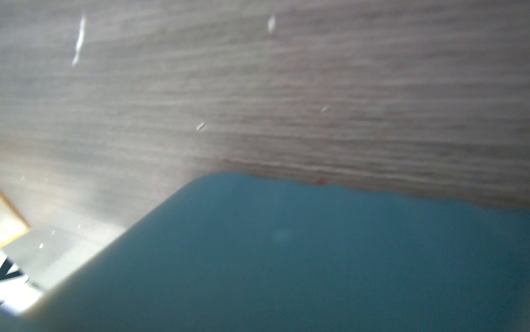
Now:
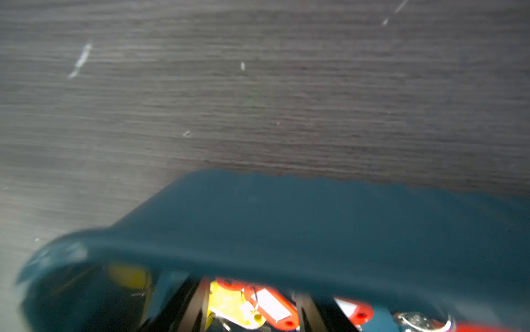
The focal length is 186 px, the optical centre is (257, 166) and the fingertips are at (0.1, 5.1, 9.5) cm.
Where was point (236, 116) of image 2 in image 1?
[262, 101]
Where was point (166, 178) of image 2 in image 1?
[183, 177]
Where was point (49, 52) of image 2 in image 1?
[49, 36]
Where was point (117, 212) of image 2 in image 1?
[139, 210]
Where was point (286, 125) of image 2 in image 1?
[336, 112]
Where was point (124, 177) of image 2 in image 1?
[141, 174]
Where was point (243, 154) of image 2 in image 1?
[272, 153]
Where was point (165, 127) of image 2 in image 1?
[175, 118]
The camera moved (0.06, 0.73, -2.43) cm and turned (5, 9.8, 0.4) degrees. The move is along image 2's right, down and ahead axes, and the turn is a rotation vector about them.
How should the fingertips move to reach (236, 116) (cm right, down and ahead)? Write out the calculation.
Same point in image 1: (262, 101)
Lens distortion: small
With the camera's turn undone = (262, 101) rotated by (-5, -9.8, -0.4) degrees = (230, 118)
Shift in x = 230 - 236 = -6 px, too small to triangulate
Estimated depth ≈ 9.0 cm
Right of the camera ≈ -1.0 cm
Down from the camera ≈ -2.2 cm
Offset = (right, down, depth) - fingertips = (-1.0, -2.2, 9.0) - (0.1, 5.1, 9.5) = (-1.1, -7.3, -0.5) cm
If I closed now, would that point be between the fingertips? no
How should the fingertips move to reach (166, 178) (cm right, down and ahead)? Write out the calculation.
Same point in image 1: (183, 177)
Lens distortion: small
With the camera's turn undone = (183, 177) rotated by (-5, -9.8, -0.4) degrees = (142, 196)
Shift in x = 142 - 166 = -24 px
Pixels from centre = 142 - 257 = -115 px
Depth = (focal length × move right - pixels from centre × move ahead) / shift = (186 × 0.06 - (-115) × (-2.43)) / (-24) = (11.16 - 279.45) / (-24) = -268.29 / (-24) = 11.2 cm
Right of the camera = (x - centre x) × depth / focal length = (166 - 257) × 11.2 / 186 = -5.5 cm
Down from the camera = (y - centre y) × depth / focal length = (178 - 166) × 11.2 / 186 = 0.7 cm
Offset = (right, down, depth) - fingertips = (-5.5, 0.7, 11.2) - (0.1, 5.1, 9.5) = (-5.6, -4.4, 1.7) cm
If I closed now, would that point be between the fingertips? no
